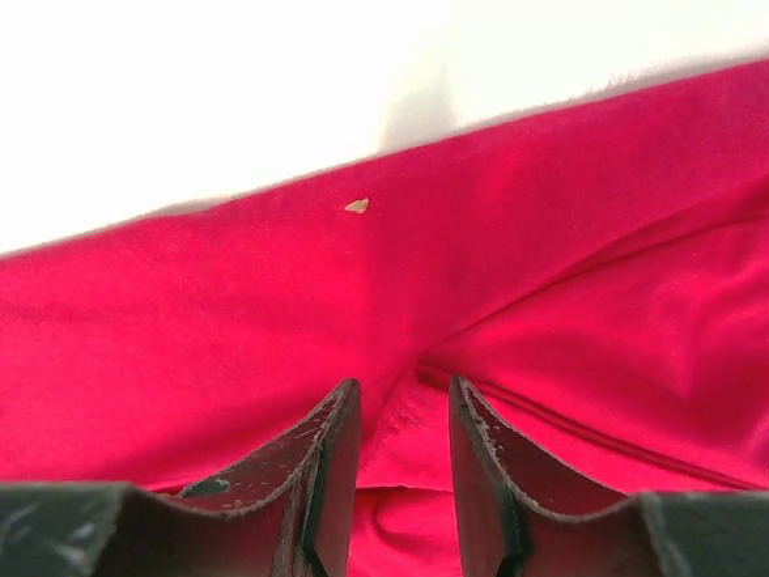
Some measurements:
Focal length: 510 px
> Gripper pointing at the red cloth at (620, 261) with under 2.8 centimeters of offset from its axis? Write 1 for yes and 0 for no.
0
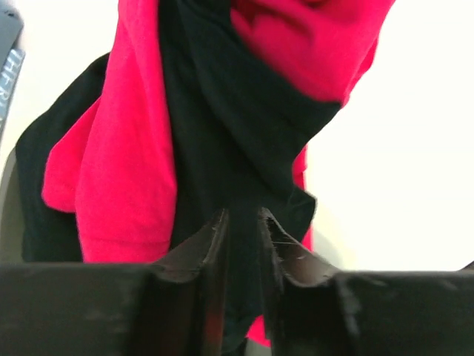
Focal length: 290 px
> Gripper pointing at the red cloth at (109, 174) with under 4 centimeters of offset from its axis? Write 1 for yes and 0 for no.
0
